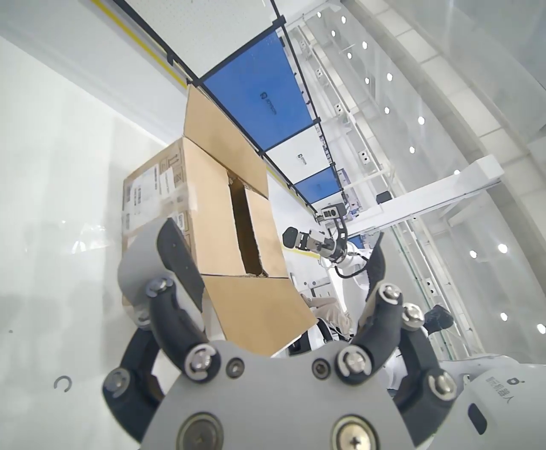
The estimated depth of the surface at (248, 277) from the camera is 0.35 m.
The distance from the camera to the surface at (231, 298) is 0.28 m.
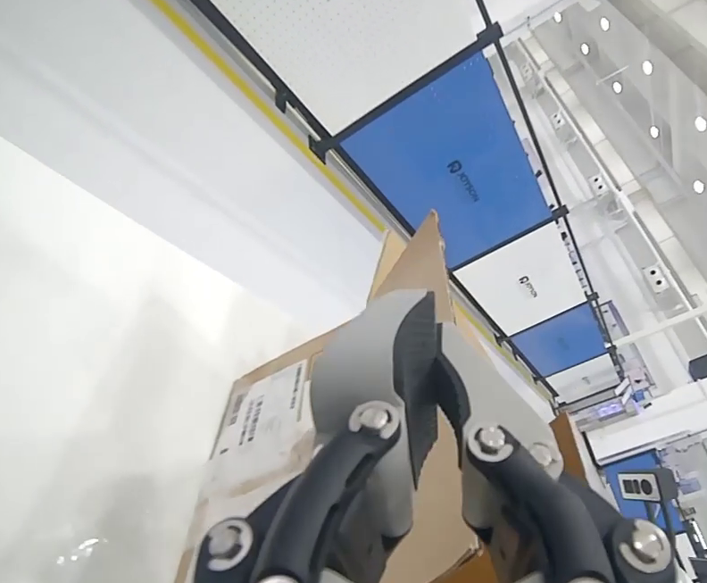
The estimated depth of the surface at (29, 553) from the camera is 0.26 m.
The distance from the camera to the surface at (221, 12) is 2.07 m.
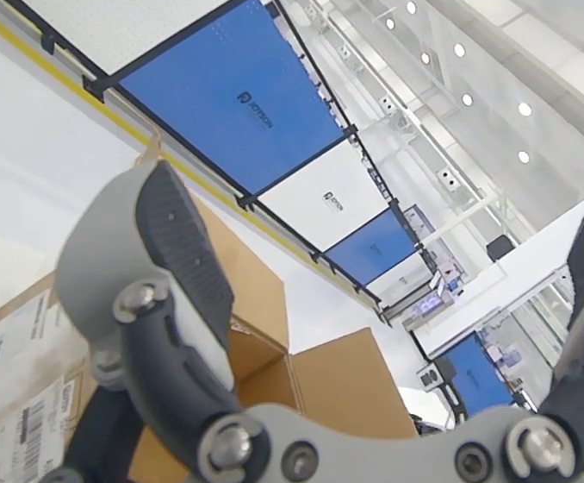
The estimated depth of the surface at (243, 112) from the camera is 2.88 m.
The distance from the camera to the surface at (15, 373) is 0.38 m.
